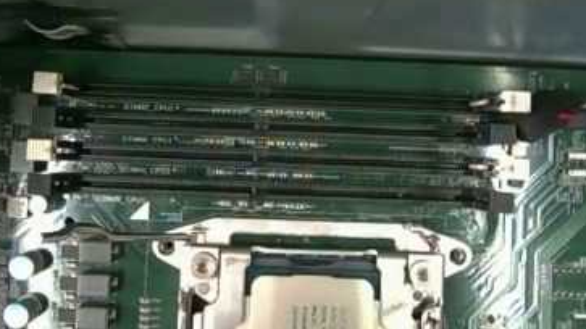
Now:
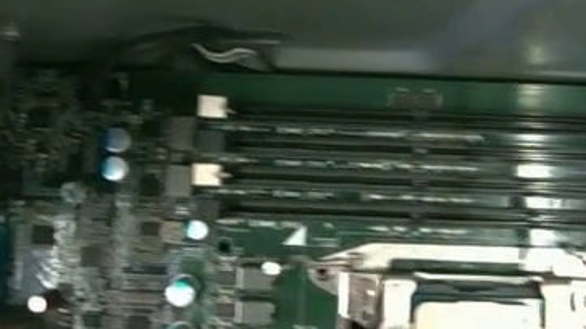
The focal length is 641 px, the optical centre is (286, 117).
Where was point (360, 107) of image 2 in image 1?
[205, 84]
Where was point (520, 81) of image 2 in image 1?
[363, 58]
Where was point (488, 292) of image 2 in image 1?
[326, 266]
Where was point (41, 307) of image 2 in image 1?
out of view
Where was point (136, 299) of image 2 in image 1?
out of view
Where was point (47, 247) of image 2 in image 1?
out of view
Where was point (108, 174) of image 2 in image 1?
out of view
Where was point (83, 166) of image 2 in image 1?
out of view
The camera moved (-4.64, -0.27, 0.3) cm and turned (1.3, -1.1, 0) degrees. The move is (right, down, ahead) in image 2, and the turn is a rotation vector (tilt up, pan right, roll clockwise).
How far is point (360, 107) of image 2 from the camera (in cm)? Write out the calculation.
Match in image 1: (205, 84)
Lens distortion: small
Corrected for the turn = (205, 84) rotated by (-1.3, 1.1, 0) degrees = (218, 99)
Shift in x = 218 − 360 = -142 px
Pixels from centre = 218 − 286 = -68 px
Depth = (focal length × move right − pixels from centre × move ahead) / shift = (641 × (-4.64) − (-68) × 0.3) / (-142) = (-2974.24 − (-20.4)) / (-142) = -2953.84 / (-142) = 20.8 cm
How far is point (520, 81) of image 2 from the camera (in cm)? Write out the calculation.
Match in image 1: (363, 58)
Lens distortion: small
Corrected for the turn = (363, 58) rotated by (-1.3, 1.1, 0) degrees = (375, 73)
Shift in x = 375 − 520 = -145 px
Pixels from centre = 375 − 286 = 89 px
Depth = (focal length × move right − pixels from centre × move ahead) / shift = (641 × (-4.64) − 89 × 0.3) / (-145) = (-2974.24 − 26.7) / (-145) = -3000.94 / (-145) = 20.7 cm
